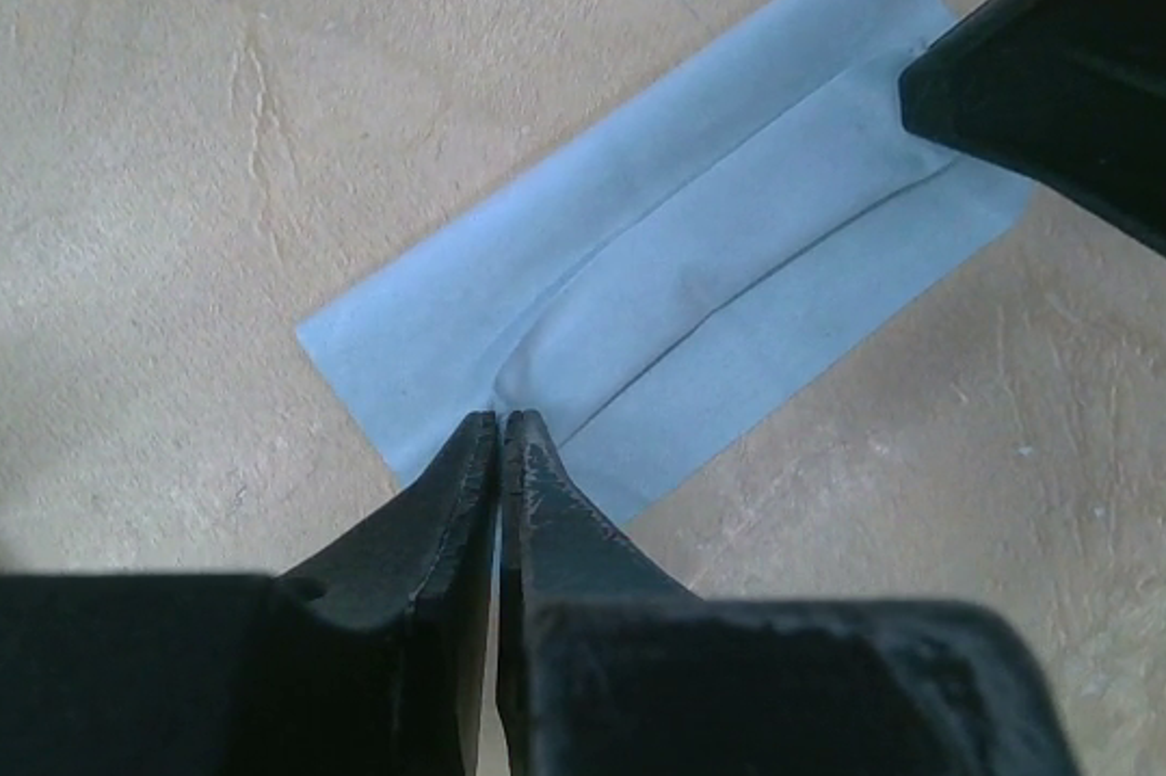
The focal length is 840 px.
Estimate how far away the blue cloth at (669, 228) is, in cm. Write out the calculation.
Actual size ≈ 6.4 cm
Endpoints: (597, 123), (786, 400)
Apparent size = √((786 − 597)² + (400 − 123)²) = 335 px
Distance from the camera = focal length × actual size / apparent size = 840 × 6.4 / 335 = 16.0 cm
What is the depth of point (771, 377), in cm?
16.1
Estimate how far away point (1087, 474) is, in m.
0.166
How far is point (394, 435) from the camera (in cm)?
15.5
